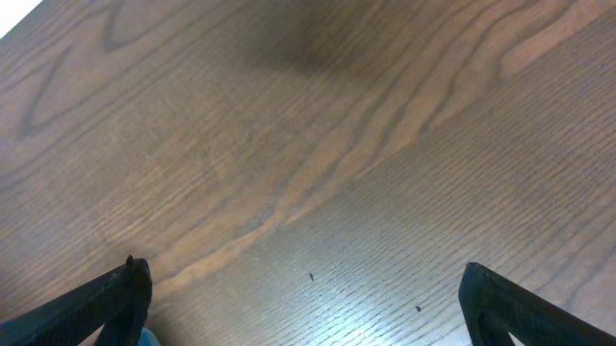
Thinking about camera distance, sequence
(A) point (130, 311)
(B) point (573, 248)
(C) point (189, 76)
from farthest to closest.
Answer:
(C) point (189, 76) > (B) point (573, 248) > (A) point (130, 311)

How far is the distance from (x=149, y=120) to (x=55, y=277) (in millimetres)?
198

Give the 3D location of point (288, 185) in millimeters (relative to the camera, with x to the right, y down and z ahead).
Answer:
(-15, 13, 282)

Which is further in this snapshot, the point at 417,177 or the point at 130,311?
the point at 417,177

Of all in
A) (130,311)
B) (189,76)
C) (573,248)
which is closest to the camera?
(130,311)

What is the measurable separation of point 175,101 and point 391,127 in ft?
0.677

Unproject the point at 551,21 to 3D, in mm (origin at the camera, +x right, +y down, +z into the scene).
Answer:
(193, -118, 243)

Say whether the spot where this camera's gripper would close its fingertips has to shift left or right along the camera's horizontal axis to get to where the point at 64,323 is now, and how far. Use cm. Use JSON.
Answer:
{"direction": "left", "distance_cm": 4.9}

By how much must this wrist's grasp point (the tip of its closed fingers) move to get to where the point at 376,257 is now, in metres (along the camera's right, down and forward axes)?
(0.062, 0.038, 0.172)

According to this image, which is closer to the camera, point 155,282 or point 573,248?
point 573,248

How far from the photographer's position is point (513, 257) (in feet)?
0.809

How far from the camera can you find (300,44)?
0.282 m

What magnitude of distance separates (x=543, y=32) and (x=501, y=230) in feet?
0.526

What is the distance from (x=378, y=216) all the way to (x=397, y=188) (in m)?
0.028

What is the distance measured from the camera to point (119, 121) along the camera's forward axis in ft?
1.038

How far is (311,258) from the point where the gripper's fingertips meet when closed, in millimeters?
188

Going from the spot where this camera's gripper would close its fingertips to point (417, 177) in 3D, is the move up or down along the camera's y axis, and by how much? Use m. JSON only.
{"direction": "up", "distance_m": 0.030}

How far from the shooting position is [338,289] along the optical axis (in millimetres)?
273

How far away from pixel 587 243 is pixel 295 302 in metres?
0.237

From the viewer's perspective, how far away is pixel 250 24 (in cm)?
29.1

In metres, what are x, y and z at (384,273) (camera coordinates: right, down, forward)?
(0.068, 0.087, 0.266)

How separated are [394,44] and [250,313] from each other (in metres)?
0.273

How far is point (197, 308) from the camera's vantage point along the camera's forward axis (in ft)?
0.977

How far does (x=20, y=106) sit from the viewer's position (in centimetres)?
34.0

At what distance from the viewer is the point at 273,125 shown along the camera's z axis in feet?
0.936

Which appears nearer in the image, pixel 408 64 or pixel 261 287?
pixel 408 64

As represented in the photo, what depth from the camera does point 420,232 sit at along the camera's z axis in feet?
0.854
